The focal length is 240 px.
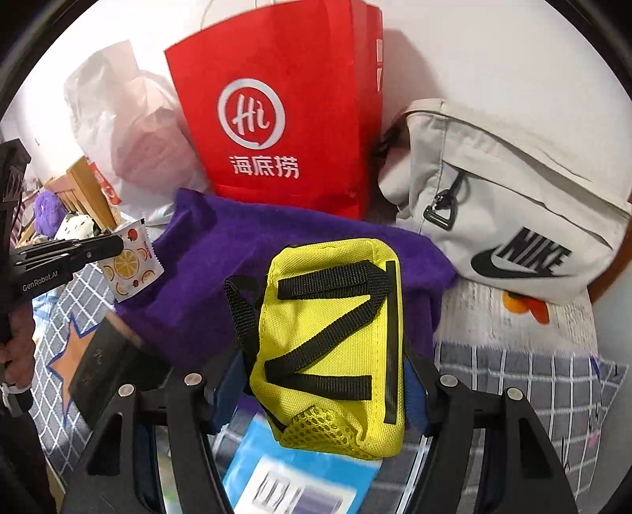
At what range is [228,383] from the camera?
0.077m

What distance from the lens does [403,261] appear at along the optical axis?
0.242 meters

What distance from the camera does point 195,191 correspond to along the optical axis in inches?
12.43

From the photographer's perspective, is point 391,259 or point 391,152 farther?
point 391,152

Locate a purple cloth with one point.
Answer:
(221,269)

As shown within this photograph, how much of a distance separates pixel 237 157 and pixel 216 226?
112mm

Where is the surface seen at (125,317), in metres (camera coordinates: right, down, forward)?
(-0.220, 0.054, 0.204)

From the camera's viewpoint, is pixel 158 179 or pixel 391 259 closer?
pixel 391 259

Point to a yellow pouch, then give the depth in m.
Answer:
(331, 348), 0.101 m

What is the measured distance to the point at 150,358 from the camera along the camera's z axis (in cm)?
18.1

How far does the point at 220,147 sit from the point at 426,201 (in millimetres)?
248

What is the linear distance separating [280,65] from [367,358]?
0.763 ft

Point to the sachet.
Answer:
(132, 260)

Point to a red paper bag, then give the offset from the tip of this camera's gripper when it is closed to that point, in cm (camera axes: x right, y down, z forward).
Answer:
(276,118), offset (-4.5, -18.5, 7.5)

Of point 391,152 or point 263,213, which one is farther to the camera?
point 263,213

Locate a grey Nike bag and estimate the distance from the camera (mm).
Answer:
(513, 206), 166 mm

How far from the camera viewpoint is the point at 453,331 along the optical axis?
213mm

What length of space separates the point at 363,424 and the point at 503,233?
8.23 inches

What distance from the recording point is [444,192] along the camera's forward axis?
0.679ft

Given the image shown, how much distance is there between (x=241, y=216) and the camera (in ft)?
1.024

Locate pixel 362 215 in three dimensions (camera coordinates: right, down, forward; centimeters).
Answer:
(4.8, -6.3, 28.2)

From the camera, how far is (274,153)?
0.238 metres

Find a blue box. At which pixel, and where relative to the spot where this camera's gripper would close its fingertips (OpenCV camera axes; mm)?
[300, 475], offset (-14, 87, -22)
